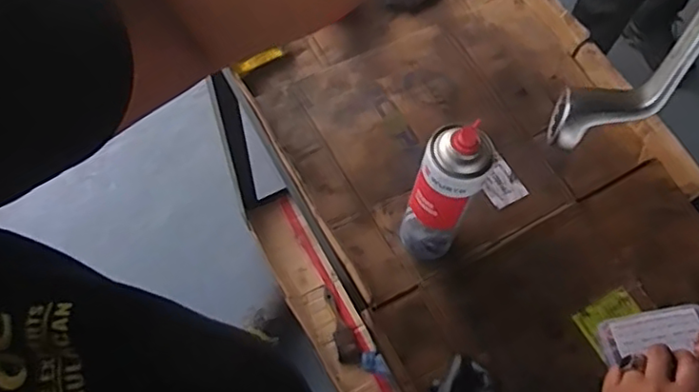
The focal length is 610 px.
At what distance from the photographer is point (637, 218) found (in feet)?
2.555

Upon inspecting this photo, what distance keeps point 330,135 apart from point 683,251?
1.538 feet

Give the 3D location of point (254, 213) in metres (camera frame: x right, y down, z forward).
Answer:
(-0.243, 0.045, 1.562)

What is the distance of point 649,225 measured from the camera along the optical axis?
30.45 inches

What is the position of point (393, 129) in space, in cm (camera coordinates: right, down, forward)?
(6.0, -8.9, 81.9)

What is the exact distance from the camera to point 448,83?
855 millimetres

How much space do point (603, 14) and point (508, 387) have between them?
1.250m

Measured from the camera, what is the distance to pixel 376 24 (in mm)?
900

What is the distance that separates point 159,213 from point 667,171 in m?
1.323

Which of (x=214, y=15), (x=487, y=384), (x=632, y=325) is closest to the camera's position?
(x=214, y=15)

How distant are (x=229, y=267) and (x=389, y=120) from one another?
0.976 meters

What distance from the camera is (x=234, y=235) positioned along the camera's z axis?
170.5 cm

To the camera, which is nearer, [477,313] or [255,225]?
[477,313]

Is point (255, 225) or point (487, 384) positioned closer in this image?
point (487, 384)

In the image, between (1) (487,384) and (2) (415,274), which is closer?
(1) (487,384)

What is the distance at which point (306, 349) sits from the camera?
4.851 ft

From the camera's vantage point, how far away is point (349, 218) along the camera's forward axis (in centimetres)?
76.1

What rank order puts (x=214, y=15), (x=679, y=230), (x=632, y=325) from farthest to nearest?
(x=679, y=230) > (x=632, y=325) > (x=214, y=15)

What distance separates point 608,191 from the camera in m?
0.793

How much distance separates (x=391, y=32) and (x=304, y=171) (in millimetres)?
263

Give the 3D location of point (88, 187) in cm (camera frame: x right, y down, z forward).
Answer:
(-74.5, -2.3, 173.4)

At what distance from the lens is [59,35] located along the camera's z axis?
0.915 ft

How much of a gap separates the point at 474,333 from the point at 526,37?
1.463 ft
